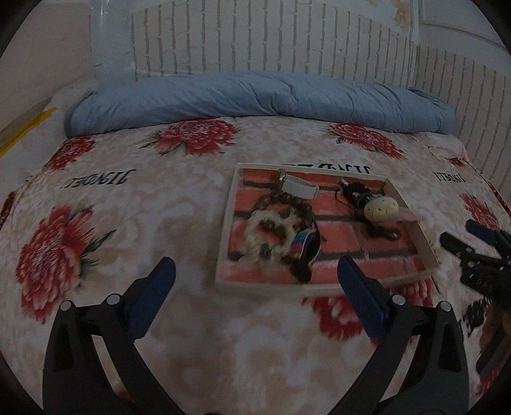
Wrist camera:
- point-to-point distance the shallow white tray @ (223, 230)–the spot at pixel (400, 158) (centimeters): 60.9
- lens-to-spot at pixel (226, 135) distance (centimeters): 54.9
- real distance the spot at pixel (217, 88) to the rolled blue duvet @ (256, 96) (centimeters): 14.2
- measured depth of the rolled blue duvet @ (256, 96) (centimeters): 62.1
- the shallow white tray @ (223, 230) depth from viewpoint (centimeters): 24.6
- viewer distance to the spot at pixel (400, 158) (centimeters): 51.3
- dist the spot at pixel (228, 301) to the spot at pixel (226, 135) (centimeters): 46.5
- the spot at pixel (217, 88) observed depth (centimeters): 60.8
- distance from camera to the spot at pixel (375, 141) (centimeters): 58.8
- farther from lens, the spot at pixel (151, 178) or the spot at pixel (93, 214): spot at pixel (151, 178)
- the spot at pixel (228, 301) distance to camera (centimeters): 20.7
